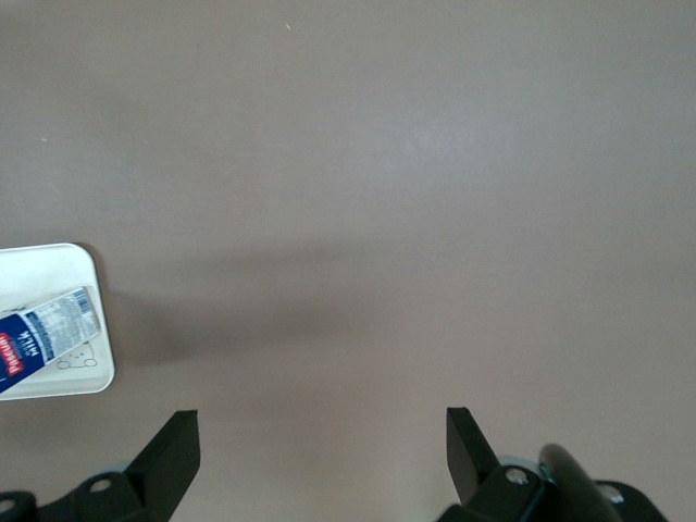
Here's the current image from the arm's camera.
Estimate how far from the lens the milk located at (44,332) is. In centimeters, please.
It's 49.5 centimeters away.
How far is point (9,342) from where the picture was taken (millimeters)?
Roughly 453 millimeters.
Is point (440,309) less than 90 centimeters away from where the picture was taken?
yes
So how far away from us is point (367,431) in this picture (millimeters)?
Maybe 618 millimeters.
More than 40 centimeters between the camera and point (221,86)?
yes
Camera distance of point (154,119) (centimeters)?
Approximately 55.2 centimeters.
